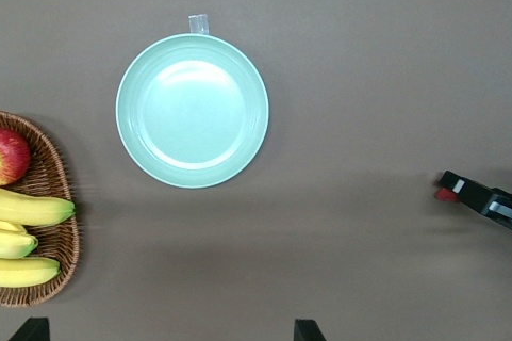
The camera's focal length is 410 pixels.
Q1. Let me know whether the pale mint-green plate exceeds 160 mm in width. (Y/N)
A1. Y.

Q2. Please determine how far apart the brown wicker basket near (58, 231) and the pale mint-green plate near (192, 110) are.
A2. Around 255 mm.

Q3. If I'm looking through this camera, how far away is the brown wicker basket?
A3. Around 582 mm.

